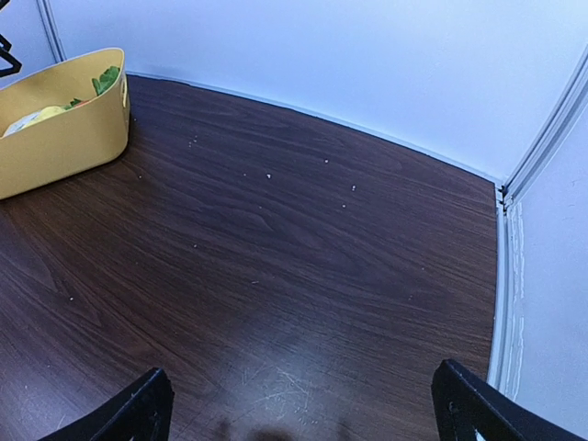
relative position of the yellow basket @ column 78, row 140 wrt fingertips in gripper coords
[A] 30 cm to the left; 5 cm up; 29 cm forward
[B] 30 cm to the right; 5 cm up; 29 cm forward
[C] 30 cm to the left; 5 cm down; 29 cm forward
[D] 30 cm to the right; 5 cm down; 29 cm forward
Answer: A
